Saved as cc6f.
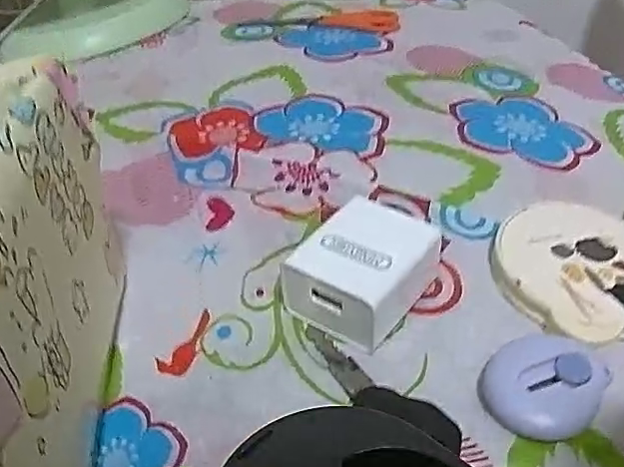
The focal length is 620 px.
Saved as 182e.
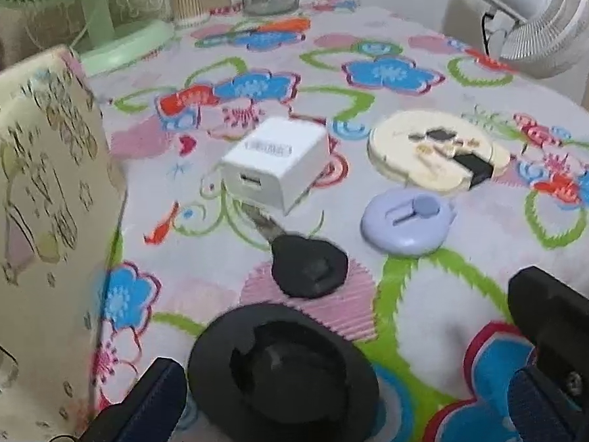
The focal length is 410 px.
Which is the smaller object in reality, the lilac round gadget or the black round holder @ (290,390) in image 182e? lilac round gadget
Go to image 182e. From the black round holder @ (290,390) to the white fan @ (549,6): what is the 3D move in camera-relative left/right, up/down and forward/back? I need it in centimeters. right: 39.0, up: 48.5 and forward: 44.0
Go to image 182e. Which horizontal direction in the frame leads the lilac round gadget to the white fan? right
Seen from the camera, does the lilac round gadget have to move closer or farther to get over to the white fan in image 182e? farther
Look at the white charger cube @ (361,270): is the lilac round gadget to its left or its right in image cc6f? right
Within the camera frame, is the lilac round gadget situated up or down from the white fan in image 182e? down
